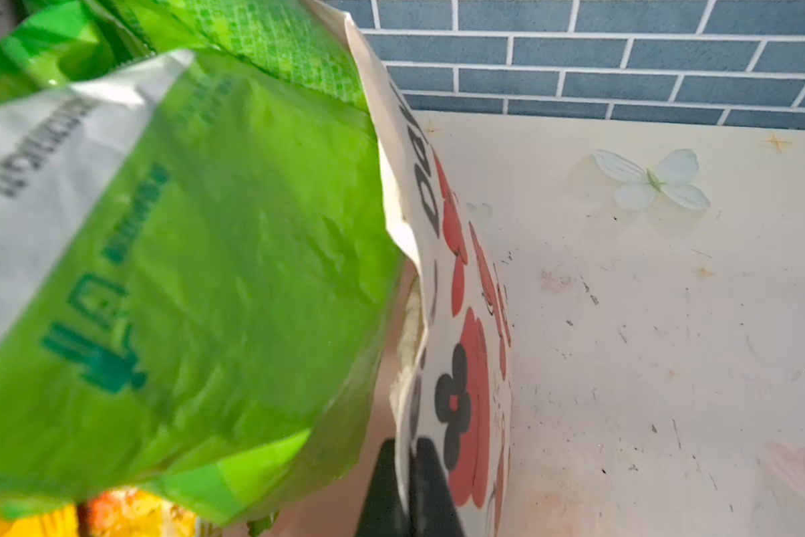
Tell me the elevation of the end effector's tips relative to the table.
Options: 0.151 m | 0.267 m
0.267 m
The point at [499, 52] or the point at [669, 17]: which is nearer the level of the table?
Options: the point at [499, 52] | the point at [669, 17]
the point at [499, 52]
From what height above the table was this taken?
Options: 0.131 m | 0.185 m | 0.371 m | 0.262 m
0.371 m
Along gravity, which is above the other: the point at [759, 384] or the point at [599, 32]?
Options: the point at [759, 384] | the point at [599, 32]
the point at [599, 32]
